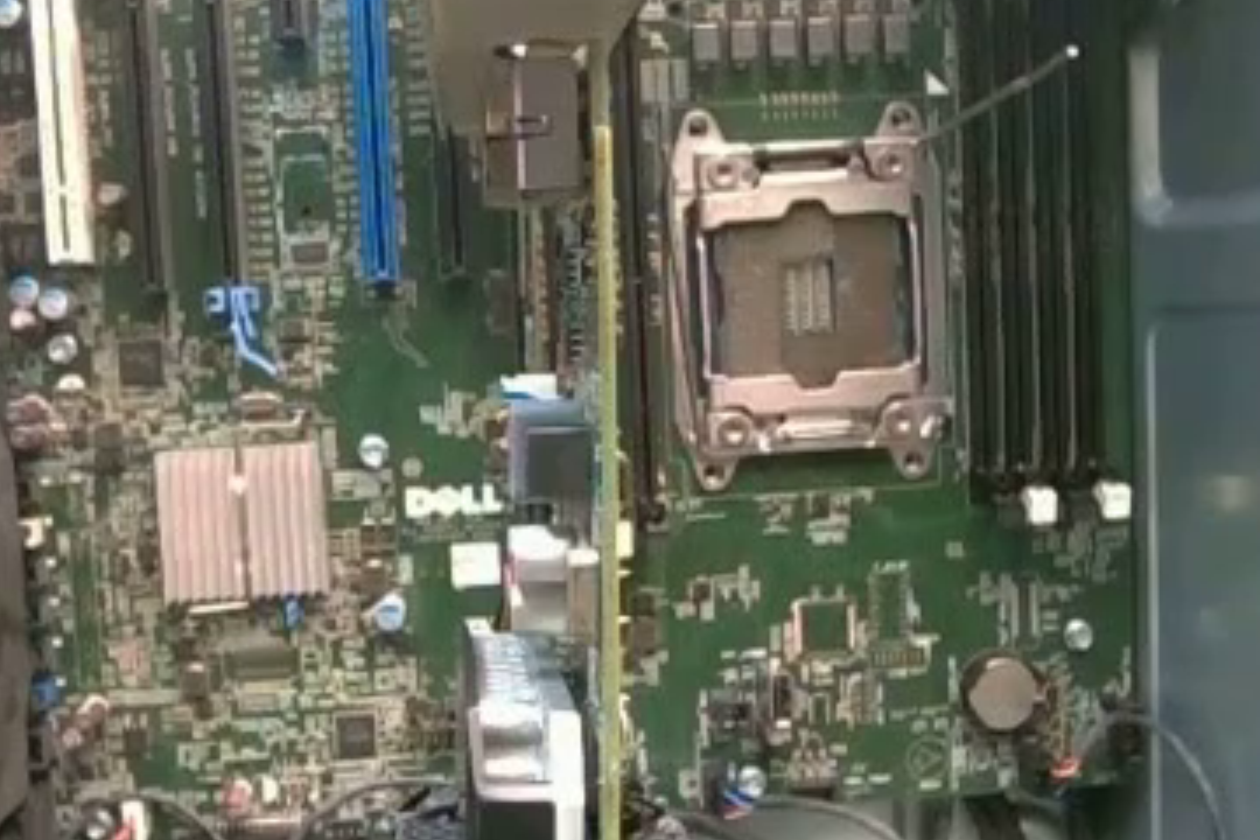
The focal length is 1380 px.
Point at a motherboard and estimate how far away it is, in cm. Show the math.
Position in the image: (299, 365)
Edges: (4, 270), (1120, 228)
Apparent span = √((1120 − 4)² + (270 − 228)²) = 1117 px
True span ≈ 30.4 cm
Distance = focal length × true span ÷ apparent span = 1380 × 30.4 ÷ 1117 = 37.6 cm
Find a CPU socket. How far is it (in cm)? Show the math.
Position in the image: (803, 243)
Edges: (801, 143), (816, 450)
Apparent span = √((816 − 801)² + (450 − 143)²) = 307 px
True span ≈ 8.4 cm
Distance = focal length × true span ÷ apparent span = 1380 × 8.4 ÷ 307 = 37.8 cm
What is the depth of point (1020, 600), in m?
0.39
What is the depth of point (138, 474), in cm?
37.5
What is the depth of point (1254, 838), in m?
0.34
